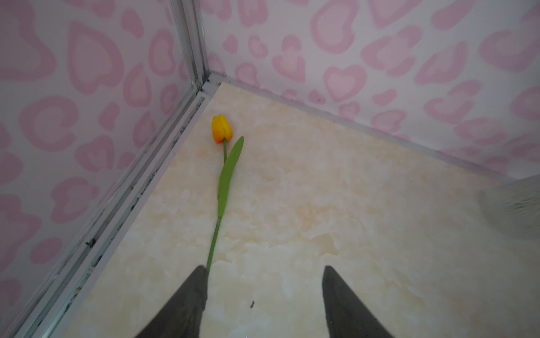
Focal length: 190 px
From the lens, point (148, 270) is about 23.9 centimetres away.
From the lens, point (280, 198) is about 29.7 centimetres away.
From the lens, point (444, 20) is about 24.0 centimetres away.
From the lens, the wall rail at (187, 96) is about 40.0 centimetres away.
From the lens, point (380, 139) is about 37.0 centimetres away.
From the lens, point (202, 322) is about 22.2 centimetres away.
